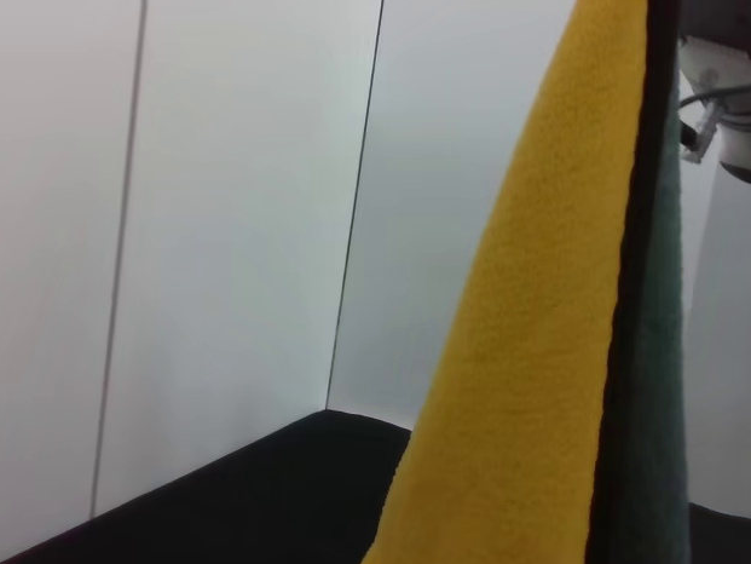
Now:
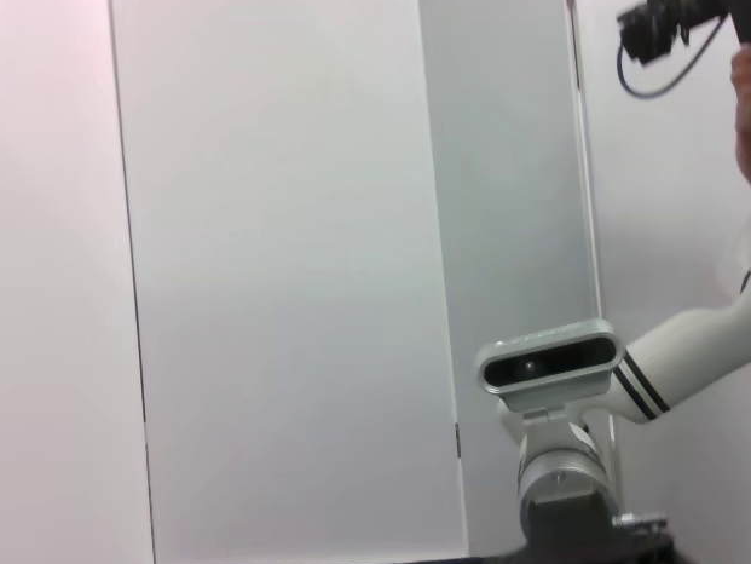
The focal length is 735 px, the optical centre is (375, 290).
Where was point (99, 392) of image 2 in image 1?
[312, 214]
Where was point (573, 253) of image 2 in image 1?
out of view
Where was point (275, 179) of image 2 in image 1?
[547, 22]
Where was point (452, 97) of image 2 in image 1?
out of view
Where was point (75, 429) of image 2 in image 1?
[284, 242]
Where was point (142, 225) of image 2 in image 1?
[388, 49]
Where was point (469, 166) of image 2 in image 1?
out of view
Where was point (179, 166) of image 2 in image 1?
out of view
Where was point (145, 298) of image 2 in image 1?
[374, 130]
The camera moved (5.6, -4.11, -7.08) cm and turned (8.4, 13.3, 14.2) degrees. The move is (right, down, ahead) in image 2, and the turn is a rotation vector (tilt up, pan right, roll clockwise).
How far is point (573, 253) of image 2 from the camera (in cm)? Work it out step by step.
Match in image 1: out of view, so can't triangulate
Estimated depth: about 87.6 cm
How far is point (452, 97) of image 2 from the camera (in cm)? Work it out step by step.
Match in image 1: out of view, so can't triangulate
Estimated depth: about 87.4 cm
